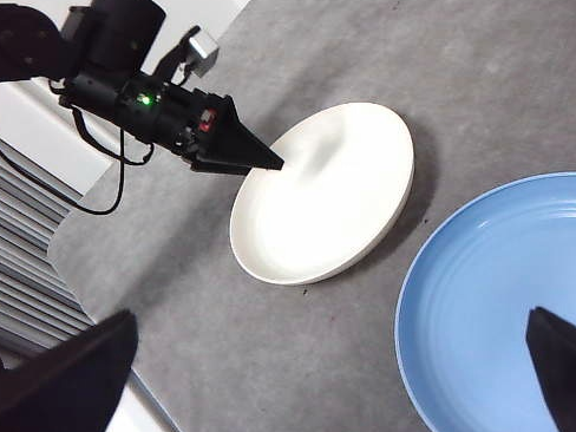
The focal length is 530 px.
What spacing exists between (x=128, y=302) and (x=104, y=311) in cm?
3.7

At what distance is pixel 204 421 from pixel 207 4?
1324 millimetres

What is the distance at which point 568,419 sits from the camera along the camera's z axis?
10.2 cm

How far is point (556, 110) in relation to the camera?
409 mm

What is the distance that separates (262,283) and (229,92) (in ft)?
1.128

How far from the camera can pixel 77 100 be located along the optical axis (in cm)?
45.2

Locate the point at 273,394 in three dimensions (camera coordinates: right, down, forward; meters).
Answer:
(-0.011, 0.141, 0.427)

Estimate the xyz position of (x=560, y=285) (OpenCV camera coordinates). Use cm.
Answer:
(17.4, 4.4, 33.1)

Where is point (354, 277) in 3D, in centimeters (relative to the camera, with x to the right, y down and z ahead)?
(5.5, 5.2, 44.1)

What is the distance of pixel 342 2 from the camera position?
700 millimetres

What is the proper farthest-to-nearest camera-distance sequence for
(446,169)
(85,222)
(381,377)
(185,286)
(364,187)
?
(85,222) → (185,286) → (364,187) → (446,169) → (381,377)

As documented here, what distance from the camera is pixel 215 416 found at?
0.451 metres

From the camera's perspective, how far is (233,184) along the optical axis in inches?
24.41

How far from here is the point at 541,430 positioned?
0.297m

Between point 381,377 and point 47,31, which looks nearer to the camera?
point 381,377

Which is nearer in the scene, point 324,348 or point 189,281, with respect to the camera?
point 324,348

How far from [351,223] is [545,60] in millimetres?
220

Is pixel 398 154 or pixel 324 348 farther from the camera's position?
pixel 398 154

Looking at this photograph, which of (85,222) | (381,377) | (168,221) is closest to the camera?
(381,377)

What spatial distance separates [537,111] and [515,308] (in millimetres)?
175

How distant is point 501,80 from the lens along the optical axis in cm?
46.0

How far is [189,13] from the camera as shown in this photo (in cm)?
149.8

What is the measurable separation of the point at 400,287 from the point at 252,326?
14.6 cm
